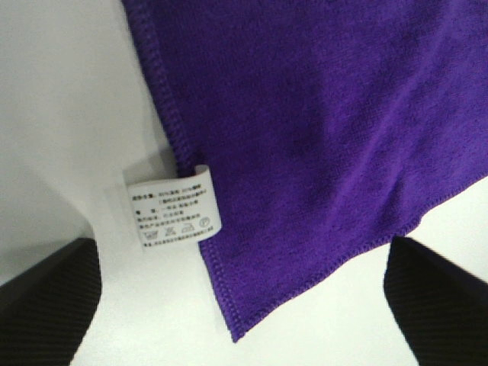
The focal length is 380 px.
> The cloth at (x=320, y=114) is on the left or the right of the end effector?
[a] right [b] left
a
> In the wrist-mounted camera's picture, how far above or below the tool's aim does the cloth at (x=320, y=114) appear?
[a] 39 mm down [b] 39 mm up
b
> How much more must the gripper move forward for its fingers to be level with the cloth at (x=320, y=114)?
[a] 83 mm [b] 43 mm
b
